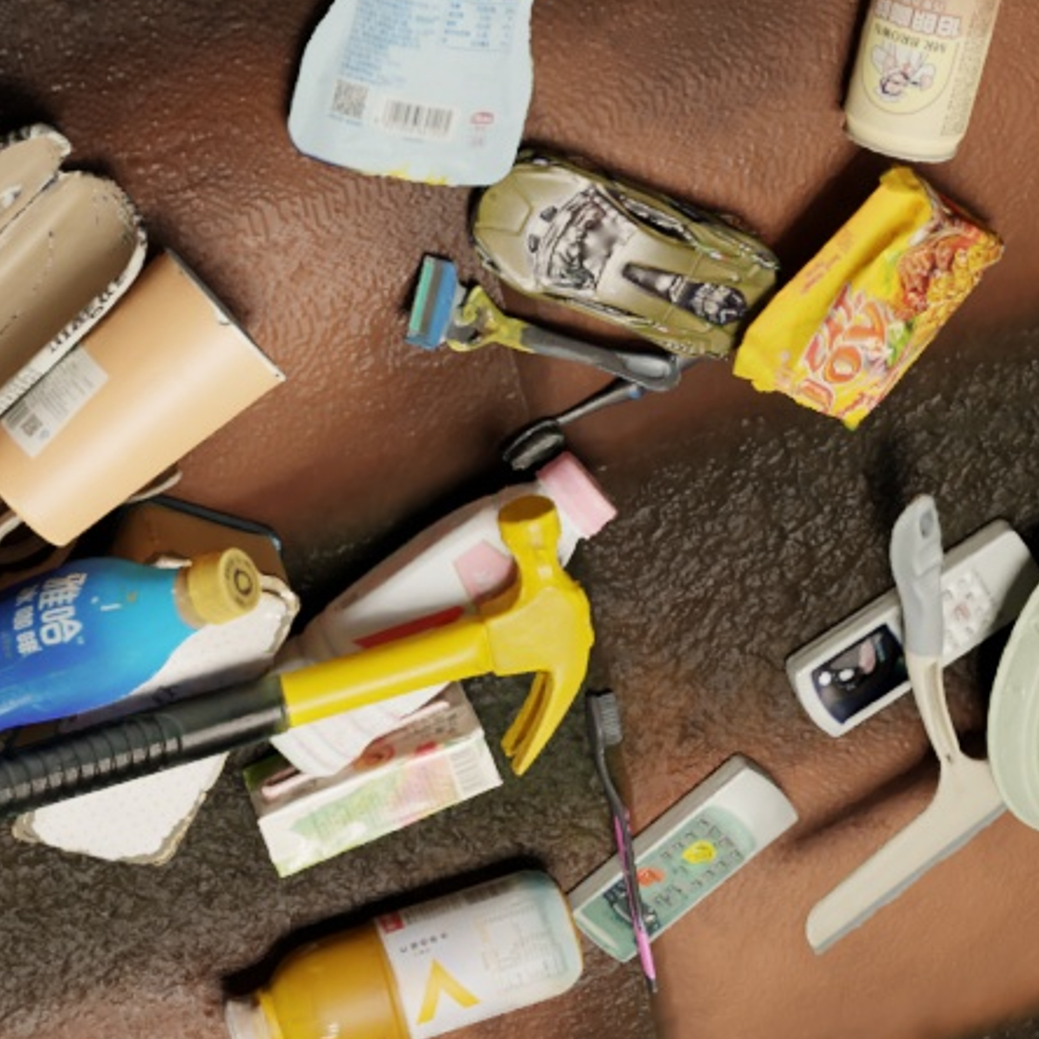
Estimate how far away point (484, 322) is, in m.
1.015
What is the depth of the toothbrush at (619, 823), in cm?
116.9
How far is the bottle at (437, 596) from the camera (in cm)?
104.8
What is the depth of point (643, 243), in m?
0.991
